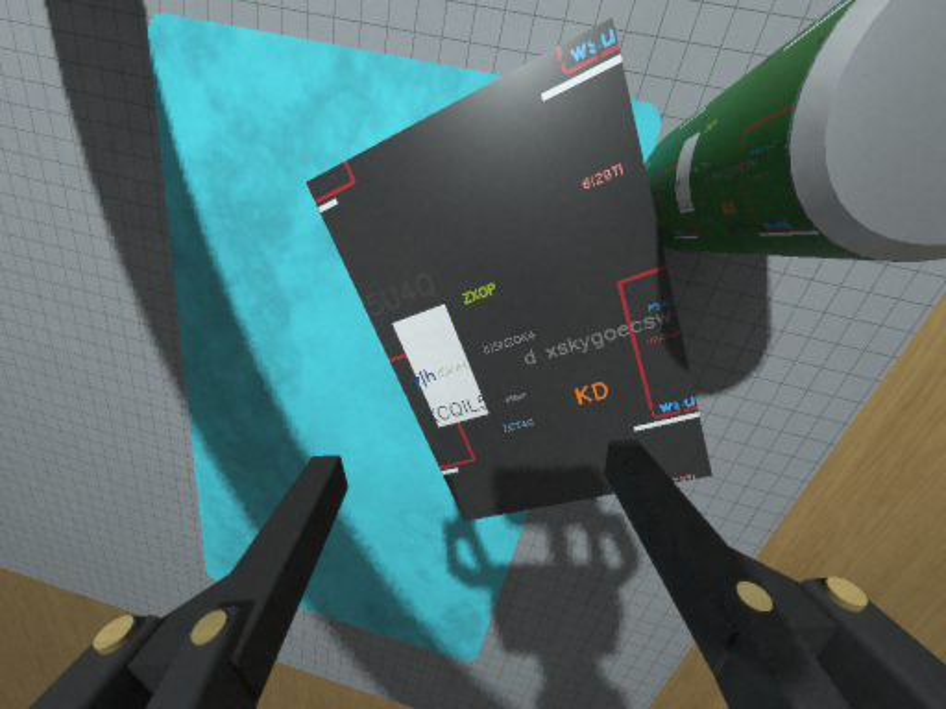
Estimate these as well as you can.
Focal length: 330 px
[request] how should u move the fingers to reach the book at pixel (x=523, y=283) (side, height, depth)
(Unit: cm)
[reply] Right: 2.9 cm / up: 3.3 cm / forward: 10.2 cm
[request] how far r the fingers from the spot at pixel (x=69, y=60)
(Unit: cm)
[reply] 36.0 cm
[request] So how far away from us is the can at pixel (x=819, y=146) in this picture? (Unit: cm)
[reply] 7.3 cm
